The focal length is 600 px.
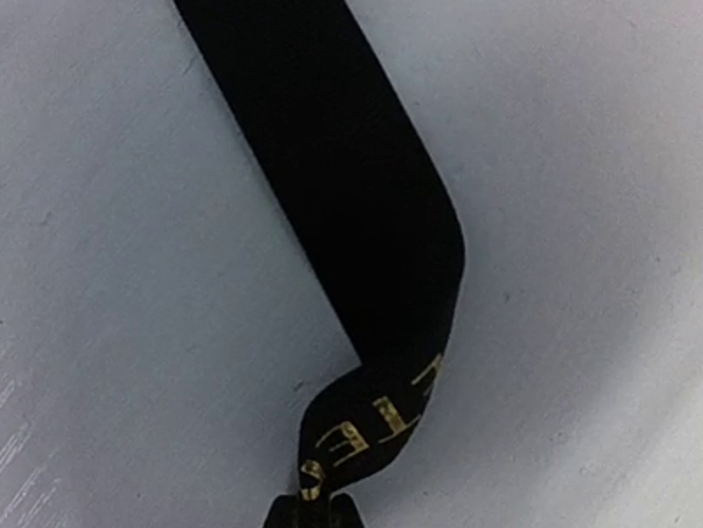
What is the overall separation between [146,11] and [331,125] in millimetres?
36

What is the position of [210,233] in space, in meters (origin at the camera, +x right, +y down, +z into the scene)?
(-0.022, -0.005, 0.092)

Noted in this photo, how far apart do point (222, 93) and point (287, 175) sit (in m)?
0.02

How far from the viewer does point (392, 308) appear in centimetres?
9.8

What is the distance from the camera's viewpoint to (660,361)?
10.9cm

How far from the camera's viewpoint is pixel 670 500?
0.11m

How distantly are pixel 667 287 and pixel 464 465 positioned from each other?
5.3 cm

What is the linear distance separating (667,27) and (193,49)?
92 mm

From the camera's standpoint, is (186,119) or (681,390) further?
(681,390)

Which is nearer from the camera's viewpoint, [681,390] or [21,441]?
[21,441]

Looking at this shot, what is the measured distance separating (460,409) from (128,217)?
65 millimetres

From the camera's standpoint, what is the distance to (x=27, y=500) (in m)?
0.09

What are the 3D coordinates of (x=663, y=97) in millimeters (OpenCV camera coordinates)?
(62, -32, 103)

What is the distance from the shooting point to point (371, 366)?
0.10 meters

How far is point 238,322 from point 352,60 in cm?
4.6

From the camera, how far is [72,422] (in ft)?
0.30

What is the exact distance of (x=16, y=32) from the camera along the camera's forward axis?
0.08m

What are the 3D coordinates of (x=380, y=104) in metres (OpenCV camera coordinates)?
(0.005, -0.026, 0.094)

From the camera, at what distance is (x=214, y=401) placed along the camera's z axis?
0.313 feet

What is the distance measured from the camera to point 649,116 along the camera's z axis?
0.10m
